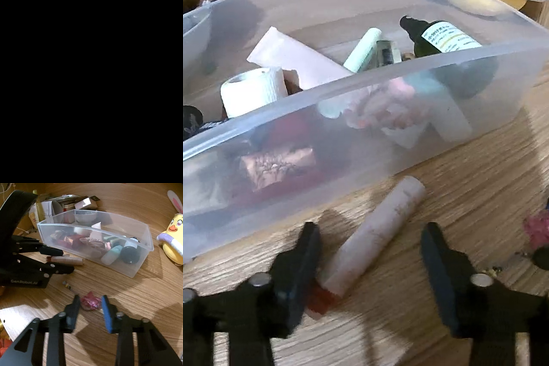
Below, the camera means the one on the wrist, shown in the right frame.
- Depth comparison between the dark dropper bottle at (436, 38) and the wrapper at (544, 231): which is farther?
1) the dark dropper bottle
2) the wrapper
- 1
- How far does the white roll at (250, 91) lie from the point of view of this shot?
1) 0.128 m
2) 0.233 m
3) 0.423 m
- 1
- Would you say the pale pink tube at (381, 229) or the surface at (400, 180) is farther from the camera?
1) the surface at (400, 180)
2) the pale pink tube at (381, 229)
- 1
